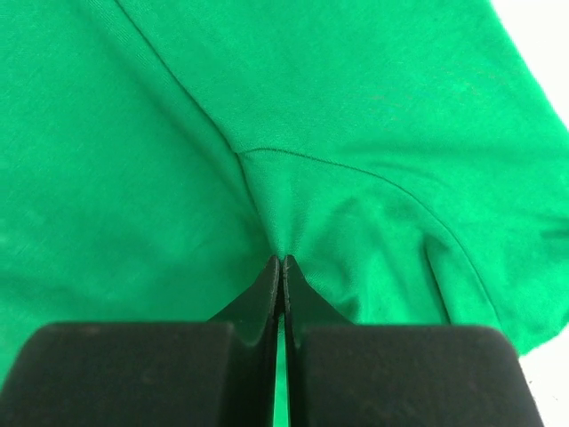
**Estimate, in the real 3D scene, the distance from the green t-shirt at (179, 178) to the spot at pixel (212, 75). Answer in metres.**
approximately 0.04 metres

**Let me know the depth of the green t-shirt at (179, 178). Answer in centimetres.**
approximately 15 centimetres

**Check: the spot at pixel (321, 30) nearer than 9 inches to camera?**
yes

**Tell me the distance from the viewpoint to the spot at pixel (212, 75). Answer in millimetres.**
approximately 132 millimetres

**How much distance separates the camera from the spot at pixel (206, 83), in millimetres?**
approximately 133 millimetres

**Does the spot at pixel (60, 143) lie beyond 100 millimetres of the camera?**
yes

